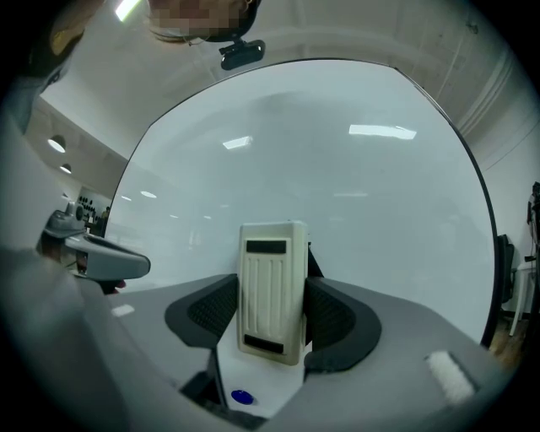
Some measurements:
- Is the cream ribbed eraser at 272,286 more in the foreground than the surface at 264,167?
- Yep.
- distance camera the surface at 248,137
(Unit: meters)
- The depth is 0.188 m.
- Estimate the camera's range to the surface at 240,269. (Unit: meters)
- About 0.095 m.
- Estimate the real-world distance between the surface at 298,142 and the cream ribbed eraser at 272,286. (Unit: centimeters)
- Best guess: 17.1 cm.
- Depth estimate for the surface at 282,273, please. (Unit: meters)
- 0.085 m from the camera.
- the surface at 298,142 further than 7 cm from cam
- Yep.
